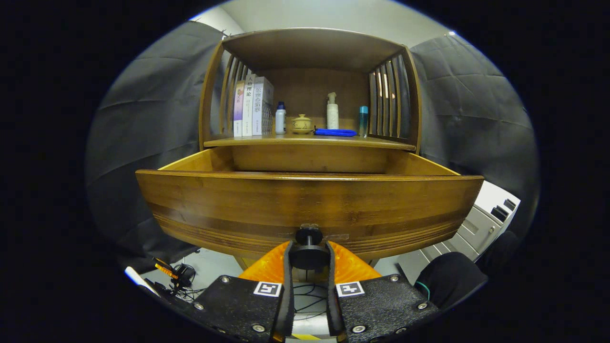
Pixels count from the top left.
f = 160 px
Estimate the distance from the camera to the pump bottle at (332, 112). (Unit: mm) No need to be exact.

532 millimeters

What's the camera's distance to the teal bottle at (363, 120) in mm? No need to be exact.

539 millimeters

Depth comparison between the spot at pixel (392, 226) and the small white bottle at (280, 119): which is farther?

the small white bottle at (280, 119)

